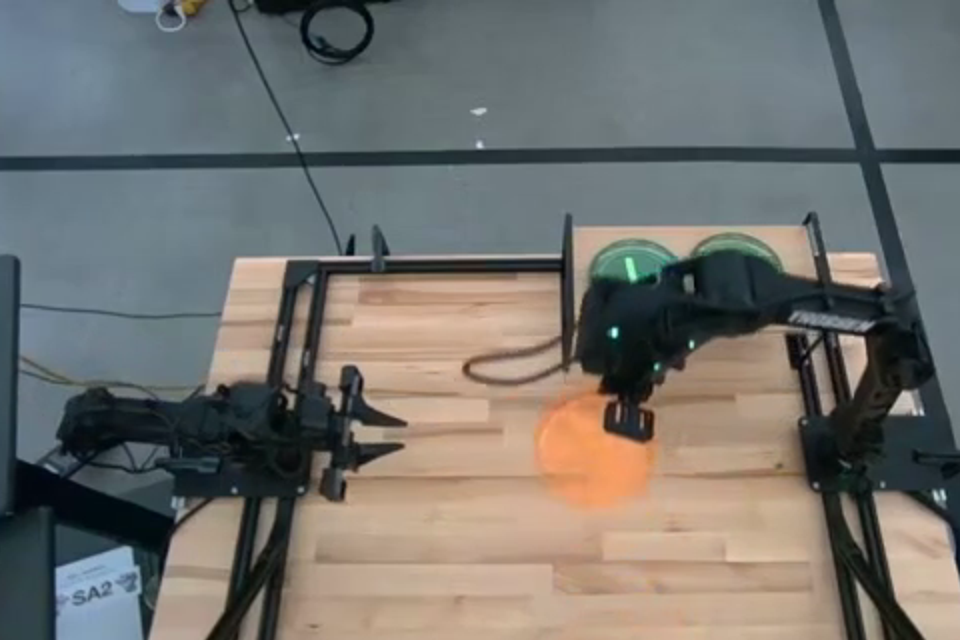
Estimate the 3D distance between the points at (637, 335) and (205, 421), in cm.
59.8
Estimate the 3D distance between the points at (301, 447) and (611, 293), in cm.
49.8
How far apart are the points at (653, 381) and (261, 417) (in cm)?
47.9
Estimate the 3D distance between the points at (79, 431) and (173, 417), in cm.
15.1
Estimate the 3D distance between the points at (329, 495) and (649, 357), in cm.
44.2
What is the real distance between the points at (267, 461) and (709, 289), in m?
0.680
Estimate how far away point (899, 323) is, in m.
0.617
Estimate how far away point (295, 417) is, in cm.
84.8
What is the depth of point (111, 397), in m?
0.871
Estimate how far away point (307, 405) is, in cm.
79.6
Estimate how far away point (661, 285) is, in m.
0.618
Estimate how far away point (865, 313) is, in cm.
61.2
